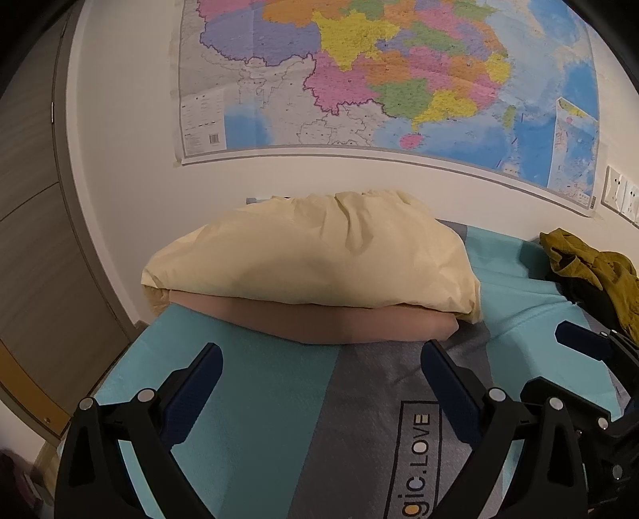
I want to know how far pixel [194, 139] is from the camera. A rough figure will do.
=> 0.42 m
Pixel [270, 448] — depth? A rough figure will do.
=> 0.15 m
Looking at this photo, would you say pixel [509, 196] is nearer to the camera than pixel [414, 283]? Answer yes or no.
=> No
